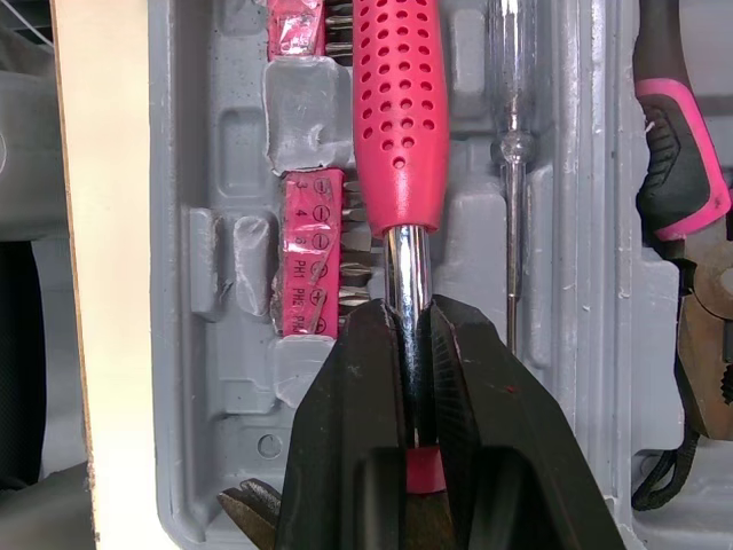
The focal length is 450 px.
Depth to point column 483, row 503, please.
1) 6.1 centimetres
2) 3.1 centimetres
1

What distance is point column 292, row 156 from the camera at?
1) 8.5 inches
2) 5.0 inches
2

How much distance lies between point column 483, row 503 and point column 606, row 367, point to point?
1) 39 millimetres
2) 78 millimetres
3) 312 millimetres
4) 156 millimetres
2

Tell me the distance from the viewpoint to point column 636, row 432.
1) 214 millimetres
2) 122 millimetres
2

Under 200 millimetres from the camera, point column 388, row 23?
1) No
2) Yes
2

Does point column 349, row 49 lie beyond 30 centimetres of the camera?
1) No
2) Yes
1

